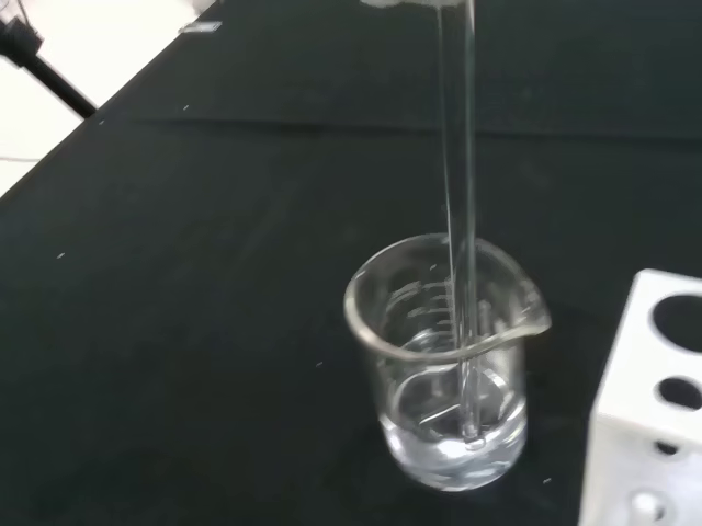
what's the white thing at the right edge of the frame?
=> It's a white rack or block with round holes in it.
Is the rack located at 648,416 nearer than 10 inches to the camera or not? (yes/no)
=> yes
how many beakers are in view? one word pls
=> One
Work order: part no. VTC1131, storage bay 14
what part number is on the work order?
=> Part no. VTC1131
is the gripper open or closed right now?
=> The gripper's fingers can't be seen clearly enough to tell.
